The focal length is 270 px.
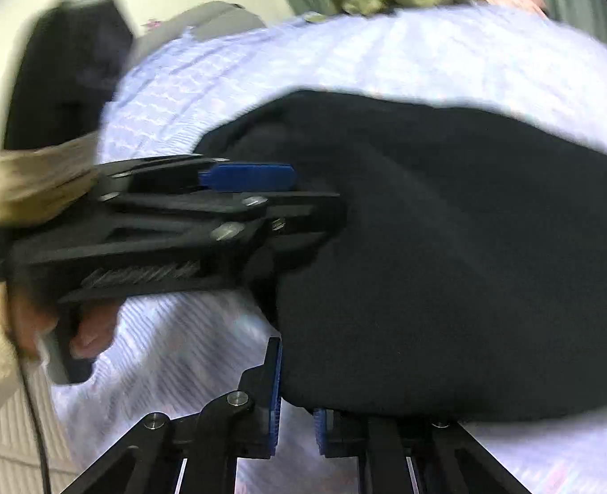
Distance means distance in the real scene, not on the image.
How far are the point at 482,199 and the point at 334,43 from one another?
54.5 cm

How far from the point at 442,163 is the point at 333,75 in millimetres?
301

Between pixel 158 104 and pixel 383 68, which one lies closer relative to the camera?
pixel 383 68

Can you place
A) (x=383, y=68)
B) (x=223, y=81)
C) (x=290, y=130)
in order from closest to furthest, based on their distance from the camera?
(x=290, y=130) < (x=383, y=68) < (x=223, y=81)

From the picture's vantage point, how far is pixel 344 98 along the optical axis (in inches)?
9.32

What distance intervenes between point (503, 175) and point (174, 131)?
25.72 inches

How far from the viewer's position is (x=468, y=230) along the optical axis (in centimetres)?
12.6

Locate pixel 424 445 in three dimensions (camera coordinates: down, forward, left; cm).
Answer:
(5.1, 5.3, -3.3)

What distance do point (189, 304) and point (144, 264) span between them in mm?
180

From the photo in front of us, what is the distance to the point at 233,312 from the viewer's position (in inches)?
7.99

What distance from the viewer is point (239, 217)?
94 mm

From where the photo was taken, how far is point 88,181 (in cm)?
9.4

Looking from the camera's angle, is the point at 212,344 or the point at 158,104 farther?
the point at 158,104

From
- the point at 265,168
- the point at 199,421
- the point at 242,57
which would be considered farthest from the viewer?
the point at 242,57

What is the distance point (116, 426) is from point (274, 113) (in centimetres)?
38.1

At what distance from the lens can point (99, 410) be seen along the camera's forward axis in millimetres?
215

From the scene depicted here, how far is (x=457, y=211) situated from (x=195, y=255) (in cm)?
13.3

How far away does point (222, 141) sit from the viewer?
0.315 m

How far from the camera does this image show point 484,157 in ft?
0.487

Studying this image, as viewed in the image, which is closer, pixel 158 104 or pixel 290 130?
pixel 290 130

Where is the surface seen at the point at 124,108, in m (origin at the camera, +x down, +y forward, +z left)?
(-0.494, 0.713, 0.603)

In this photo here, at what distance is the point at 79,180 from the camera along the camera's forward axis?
0.280 ft

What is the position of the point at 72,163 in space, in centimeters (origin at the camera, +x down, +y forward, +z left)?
(-3.5, 7.5, 8.9)
